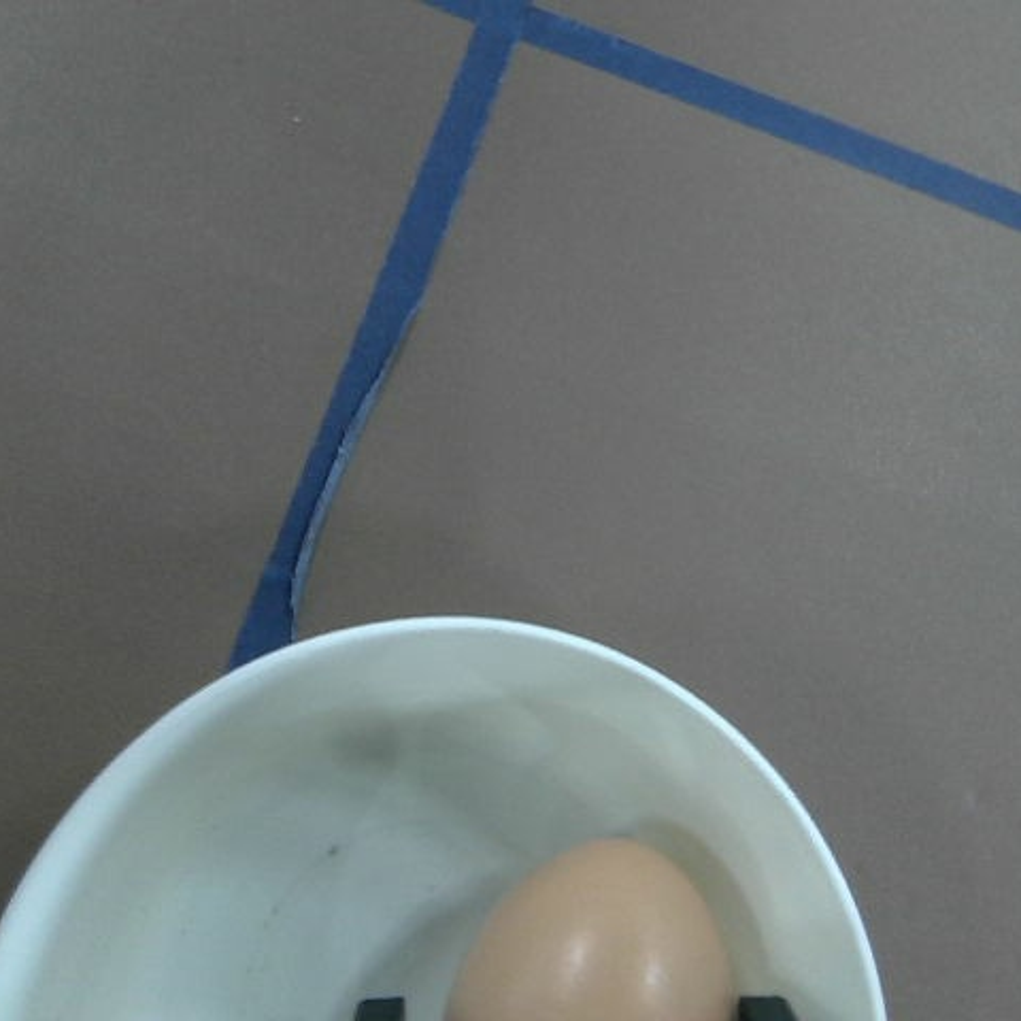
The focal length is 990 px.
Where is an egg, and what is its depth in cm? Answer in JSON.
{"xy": [603, 936], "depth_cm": 15.1}
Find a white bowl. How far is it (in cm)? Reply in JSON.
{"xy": [296, 851], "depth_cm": 17.0}
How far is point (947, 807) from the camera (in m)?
0.197
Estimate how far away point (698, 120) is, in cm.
22.7
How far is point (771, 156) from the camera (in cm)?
22.7
